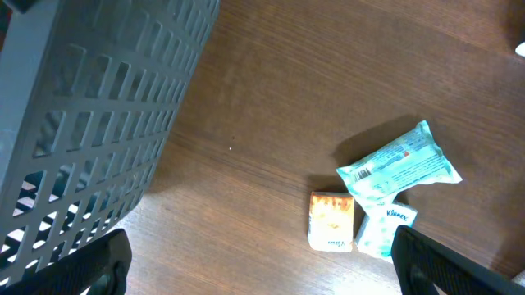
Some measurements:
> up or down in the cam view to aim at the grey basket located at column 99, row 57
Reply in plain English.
Up, toward the grey basket located at column 99, row 57.
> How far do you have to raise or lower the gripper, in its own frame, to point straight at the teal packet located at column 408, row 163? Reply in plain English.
Shift 85 millimeters down.
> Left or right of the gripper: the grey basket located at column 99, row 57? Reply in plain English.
Left!
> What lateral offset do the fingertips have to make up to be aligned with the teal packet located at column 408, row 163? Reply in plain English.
Approximately 175 millimeters to the right.
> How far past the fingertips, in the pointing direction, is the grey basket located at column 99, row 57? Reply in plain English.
100 millimeters from the fingertips.
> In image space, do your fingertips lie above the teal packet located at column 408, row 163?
No.
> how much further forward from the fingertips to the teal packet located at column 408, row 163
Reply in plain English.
Approximately 209 millimeters.
